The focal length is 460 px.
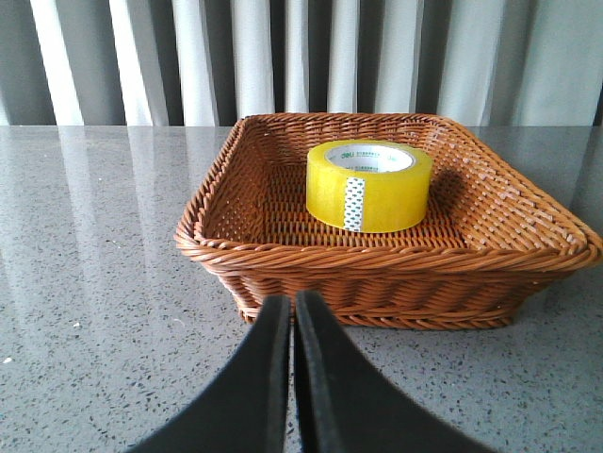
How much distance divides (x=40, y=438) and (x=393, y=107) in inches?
26.08

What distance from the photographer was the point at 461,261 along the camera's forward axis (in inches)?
9.80

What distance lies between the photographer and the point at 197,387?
254mm

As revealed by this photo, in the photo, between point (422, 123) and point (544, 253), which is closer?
point (544, 253)

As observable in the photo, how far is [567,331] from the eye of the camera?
296mm

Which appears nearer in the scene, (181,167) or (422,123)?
(422,123)

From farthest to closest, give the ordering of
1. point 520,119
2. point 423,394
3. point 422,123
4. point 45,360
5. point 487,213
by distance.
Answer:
point 520,119 > point 422,123 > point 487,213 > point 45,360 > point 423,394

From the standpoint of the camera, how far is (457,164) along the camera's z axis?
0.448 m

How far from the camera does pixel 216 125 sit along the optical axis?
30.32 inches

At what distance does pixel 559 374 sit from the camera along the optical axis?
263mm

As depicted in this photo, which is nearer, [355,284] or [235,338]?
[355,284]

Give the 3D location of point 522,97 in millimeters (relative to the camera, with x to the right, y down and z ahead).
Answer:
(366, -179, 774)

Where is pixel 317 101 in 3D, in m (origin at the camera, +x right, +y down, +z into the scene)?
(0.027, -0.175, 0.775)

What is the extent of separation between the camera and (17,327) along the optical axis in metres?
0.301

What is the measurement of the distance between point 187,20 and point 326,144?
38.4 cm

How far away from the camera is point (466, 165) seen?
16.84 inches

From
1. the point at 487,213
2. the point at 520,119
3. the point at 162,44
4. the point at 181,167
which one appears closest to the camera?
the point at 487,213

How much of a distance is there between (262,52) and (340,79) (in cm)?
13.0

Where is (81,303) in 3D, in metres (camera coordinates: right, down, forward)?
(-0.154, 0.068, 0.324)

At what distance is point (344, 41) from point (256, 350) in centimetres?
69.4

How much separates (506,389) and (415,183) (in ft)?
0.582

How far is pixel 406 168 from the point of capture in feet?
1.279

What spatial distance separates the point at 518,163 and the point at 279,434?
60.4cm
